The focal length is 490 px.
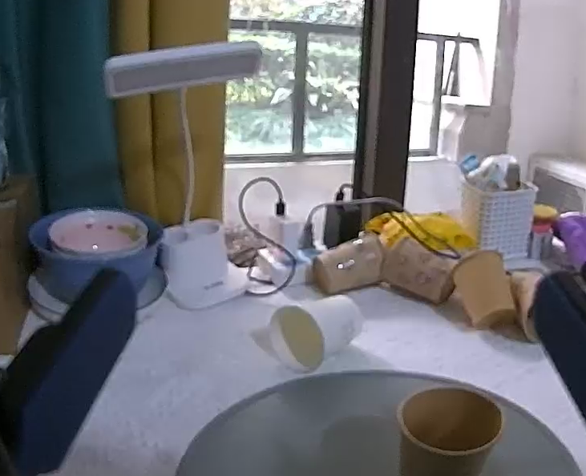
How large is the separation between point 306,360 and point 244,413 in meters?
0.097

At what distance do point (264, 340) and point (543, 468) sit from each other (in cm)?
31.9

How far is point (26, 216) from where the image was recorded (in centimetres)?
54.5

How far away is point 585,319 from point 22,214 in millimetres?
582

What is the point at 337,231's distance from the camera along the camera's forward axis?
2.239 ft

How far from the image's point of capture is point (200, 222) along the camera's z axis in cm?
64.7

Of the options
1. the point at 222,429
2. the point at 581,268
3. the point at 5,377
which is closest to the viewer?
the point at 5,377

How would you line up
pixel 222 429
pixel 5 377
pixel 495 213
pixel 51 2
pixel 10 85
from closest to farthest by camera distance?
pixel 5 377 < pixel 222 429 < pixel 51 2 < pixel 10 85 < pixel 495 213

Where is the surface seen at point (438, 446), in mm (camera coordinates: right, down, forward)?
(108, 168, 348)

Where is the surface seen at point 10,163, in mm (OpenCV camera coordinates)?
(-382, -81, 577)

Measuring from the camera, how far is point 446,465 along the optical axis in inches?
11.01

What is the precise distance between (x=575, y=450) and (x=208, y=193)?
1.720ft

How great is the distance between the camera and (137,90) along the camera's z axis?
0.430 m

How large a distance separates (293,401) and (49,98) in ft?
1.479

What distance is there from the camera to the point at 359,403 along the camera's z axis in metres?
0.442

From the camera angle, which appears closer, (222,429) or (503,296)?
(222,429)

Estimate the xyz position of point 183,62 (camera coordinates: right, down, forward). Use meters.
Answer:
(-0.102, -0.156, 0.416)

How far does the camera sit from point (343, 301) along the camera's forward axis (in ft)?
1.706

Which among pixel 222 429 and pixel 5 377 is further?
pixel 222 429

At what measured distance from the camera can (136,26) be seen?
504mm

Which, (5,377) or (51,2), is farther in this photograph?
(51,2)

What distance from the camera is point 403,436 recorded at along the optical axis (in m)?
0.296

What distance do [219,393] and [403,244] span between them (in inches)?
12.18
